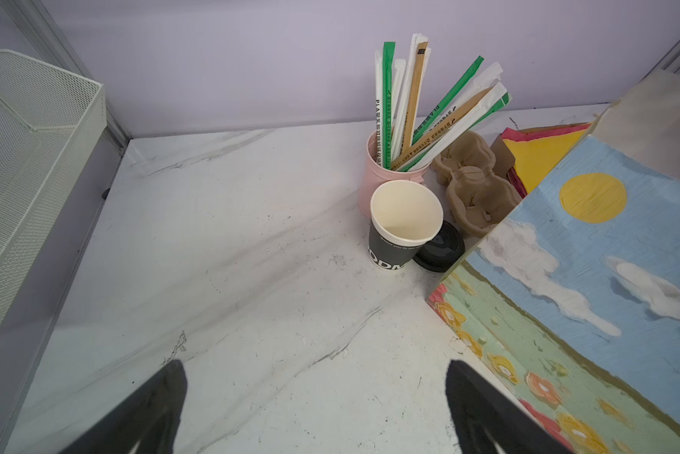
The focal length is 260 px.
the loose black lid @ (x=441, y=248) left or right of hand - Right
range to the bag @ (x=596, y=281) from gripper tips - 0.199 meters
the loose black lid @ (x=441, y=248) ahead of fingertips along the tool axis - 0.275 meters
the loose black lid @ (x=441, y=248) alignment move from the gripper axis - Right: 0.189 meters and down: 0.114 meters
